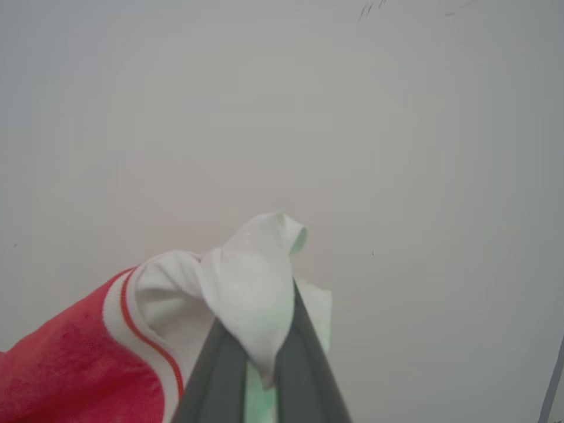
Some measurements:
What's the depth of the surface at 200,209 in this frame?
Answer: Around 14.9 inches
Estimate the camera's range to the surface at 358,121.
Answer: Around 13.7 inches
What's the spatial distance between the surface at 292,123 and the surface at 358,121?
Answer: Around 3.0 inches
